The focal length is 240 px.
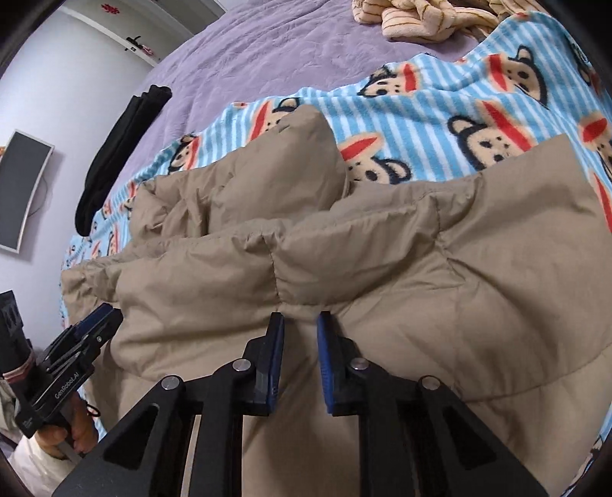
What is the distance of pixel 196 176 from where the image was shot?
0.683 feet

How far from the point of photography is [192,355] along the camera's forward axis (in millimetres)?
123

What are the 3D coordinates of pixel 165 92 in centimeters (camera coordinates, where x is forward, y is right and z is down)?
(41.8, -35.0, -44.2)

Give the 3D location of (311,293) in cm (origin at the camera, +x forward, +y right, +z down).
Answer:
(11.3, 0.6, 1.6)

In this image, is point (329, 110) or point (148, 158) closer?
point (329, 110)

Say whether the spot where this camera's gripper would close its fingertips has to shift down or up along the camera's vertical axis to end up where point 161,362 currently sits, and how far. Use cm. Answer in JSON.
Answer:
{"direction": "down", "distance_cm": 3.0}

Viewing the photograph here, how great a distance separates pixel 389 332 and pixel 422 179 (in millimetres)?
121

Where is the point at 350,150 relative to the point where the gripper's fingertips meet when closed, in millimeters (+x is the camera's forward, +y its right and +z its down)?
(57, 43, -133)

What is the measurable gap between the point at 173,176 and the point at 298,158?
0.550 feet

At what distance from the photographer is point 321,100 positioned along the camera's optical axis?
0.646ft

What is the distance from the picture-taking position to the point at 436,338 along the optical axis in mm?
87

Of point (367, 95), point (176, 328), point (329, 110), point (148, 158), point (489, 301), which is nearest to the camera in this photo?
point (489, 301)

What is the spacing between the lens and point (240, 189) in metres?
0.14

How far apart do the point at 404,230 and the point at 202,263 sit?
0.334 feet

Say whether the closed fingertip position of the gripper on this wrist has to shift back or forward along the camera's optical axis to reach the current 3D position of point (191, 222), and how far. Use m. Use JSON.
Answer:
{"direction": "forward", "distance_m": 0.044}

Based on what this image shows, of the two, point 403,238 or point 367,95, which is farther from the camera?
point 367,95

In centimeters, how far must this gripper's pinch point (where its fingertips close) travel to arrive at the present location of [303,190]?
7.7

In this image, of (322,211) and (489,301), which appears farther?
(322,211)

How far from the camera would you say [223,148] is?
0.26 metres

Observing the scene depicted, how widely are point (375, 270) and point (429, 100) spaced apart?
16.1cm

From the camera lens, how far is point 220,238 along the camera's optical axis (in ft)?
0.38

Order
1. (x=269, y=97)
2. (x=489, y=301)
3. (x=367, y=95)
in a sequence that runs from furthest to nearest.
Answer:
(x=269, y=97) → (x=367, y=95) → (x=489, y=301)

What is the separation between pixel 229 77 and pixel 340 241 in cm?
41.8

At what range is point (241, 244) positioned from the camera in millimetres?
112

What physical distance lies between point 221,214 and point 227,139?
16.1 centimetres

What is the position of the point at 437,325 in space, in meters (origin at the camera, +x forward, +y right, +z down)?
(0.088, 0.061, 0.029)

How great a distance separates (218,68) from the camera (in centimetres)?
34.3
